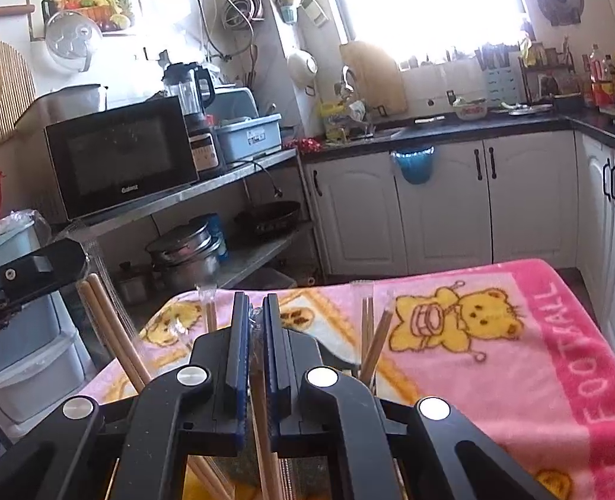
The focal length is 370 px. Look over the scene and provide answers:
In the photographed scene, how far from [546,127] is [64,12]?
6.342ft

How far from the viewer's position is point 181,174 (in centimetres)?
95.0

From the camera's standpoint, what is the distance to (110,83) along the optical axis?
1.18 m

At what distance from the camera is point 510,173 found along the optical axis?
1291 mm

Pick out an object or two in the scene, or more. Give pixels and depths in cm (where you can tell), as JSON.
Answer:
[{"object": "holder", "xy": [347, 368]}, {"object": "microwave", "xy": [120, 157], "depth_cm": 83.7}]

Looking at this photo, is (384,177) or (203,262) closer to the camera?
(203,262)

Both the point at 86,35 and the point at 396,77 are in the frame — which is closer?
the point at 86,35

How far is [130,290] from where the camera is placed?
114.1cm

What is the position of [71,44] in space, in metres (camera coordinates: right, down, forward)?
(-0.851, -0.752, 0.971)

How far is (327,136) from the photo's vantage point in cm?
204.7

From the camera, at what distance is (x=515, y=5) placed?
142.7cm

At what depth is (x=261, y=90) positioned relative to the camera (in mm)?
1893

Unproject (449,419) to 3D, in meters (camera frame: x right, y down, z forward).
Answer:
(0.033, 0.038, 0.071)

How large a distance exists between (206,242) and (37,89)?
0.83m

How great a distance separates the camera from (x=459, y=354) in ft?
1.48

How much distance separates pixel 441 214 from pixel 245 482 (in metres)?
1.40

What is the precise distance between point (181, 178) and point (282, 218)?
668 mm

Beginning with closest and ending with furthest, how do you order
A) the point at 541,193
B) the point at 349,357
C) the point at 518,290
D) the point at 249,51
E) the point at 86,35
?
the point at 349,357 → the point at 518,290 → the point at 86,35 → the point at 541,193 → the point at 249,51
